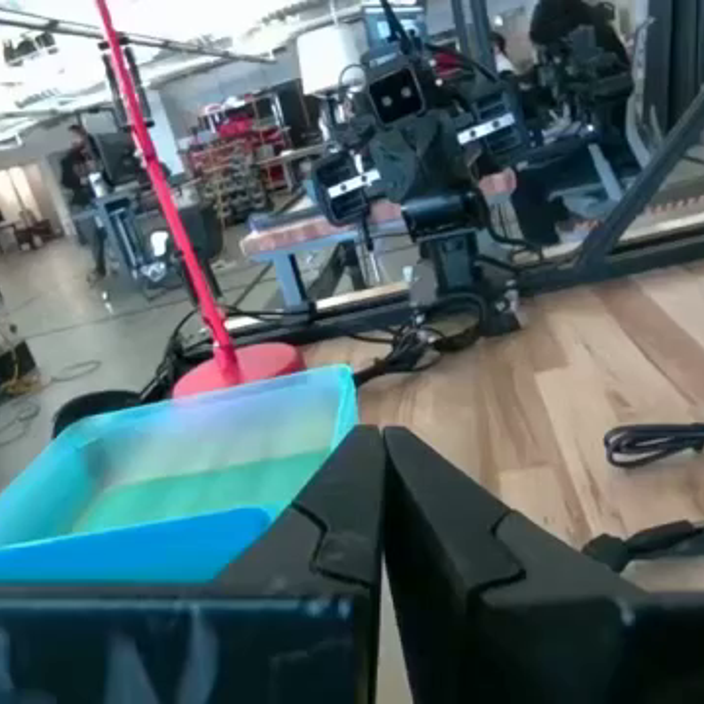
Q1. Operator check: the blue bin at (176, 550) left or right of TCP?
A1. left

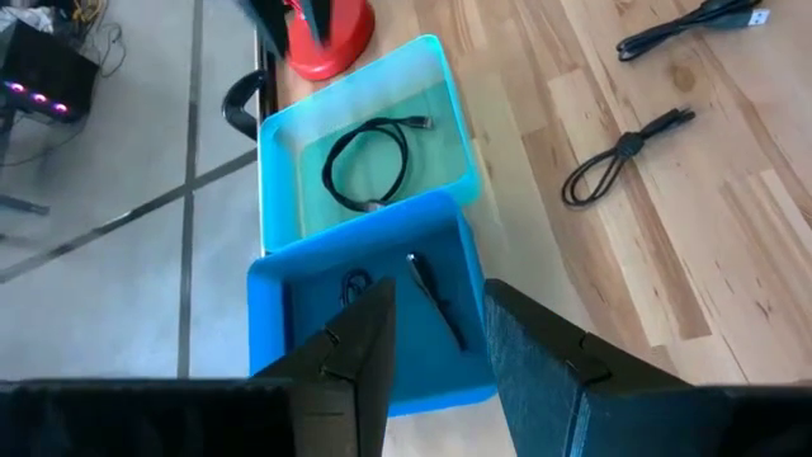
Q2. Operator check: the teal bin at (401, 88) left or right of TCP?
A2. left

